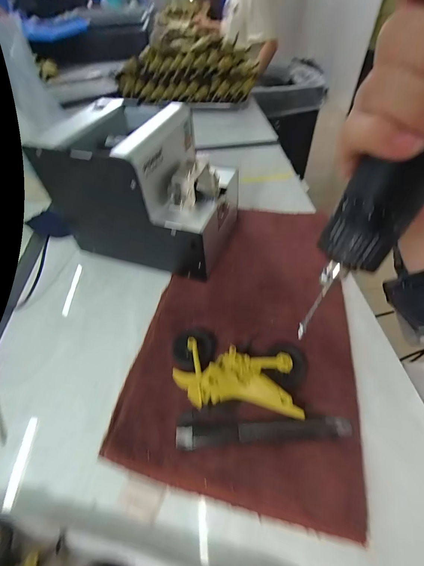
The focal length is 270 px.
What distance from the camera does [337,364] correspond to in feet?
0.789

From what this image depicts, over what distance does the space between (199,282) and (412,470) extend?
23.9 cm

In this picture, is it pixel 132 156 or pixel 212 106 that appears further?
pixel 212 106

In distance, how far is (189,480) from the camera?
0.644 ft

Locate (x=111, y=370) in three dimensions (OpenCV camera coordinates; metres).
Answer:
(-0.098, 0.086, 0.263)

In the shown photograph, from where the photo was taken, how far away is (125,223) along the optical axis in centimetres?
35.4

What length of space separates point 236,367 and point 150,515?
119mm

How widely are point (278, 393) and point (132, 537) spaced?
0.450 ft

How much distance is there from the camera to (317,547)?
0.176 meters

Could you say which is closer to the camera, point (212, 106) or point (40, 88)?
point (40, 88)

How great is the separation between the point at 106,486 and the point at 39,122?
55.6 centimetres

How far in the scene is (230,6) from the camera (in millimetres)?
1172

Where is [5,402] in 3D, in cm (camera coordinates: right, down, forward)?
(-18.4, 10.7, 24.0)

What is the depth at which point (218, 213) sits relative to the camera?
298mm

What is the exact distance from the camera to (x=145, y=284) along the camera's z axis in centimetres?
32.3

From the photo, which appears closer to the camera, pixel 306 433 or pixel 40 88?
pixel 306 433

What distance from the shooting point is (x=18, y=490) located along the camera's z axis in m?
0.191

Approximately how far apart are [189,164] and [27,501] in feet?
1.068

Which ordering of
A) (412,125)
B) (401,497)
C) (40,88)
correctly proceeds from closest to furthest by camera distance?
(412,125) → (401,497) → (40,88)

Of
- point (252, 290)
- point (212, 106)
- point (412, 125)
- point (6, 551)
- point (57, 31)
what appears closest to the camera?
point (412, 125)

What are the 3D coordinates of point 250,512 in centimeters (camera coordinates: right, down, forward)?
(2.7, 16.2, 18.9)

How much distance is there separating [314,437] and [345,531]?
0.178ft

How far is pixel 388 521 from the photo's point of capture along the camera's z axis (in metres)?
0.180
